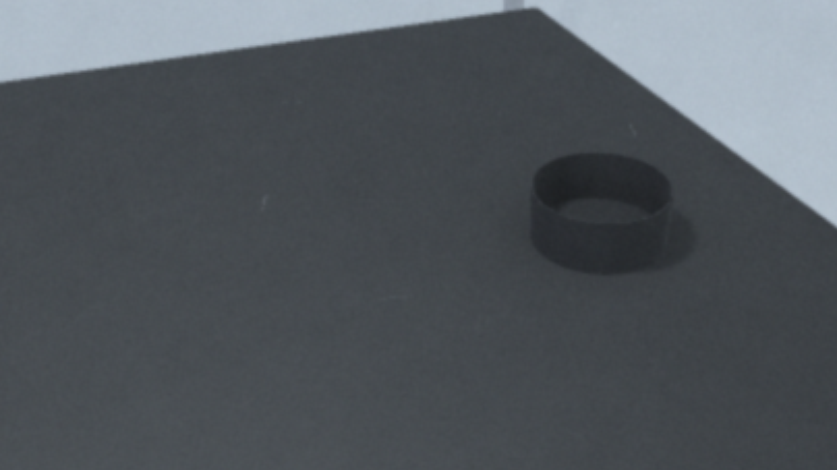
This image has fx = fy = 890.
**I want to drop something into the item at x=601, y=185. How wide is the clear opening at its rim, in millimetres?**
113 mm.

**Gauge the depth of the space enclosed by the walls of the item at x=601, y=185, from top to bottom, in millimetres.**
46 mm.

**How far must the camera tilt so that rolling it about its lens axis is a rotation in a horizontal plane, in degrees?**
57°.

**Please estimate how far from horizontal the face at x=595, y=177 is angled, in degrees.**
90°.

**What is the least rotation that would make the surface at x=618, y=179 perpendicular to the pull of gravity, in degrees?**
90°.

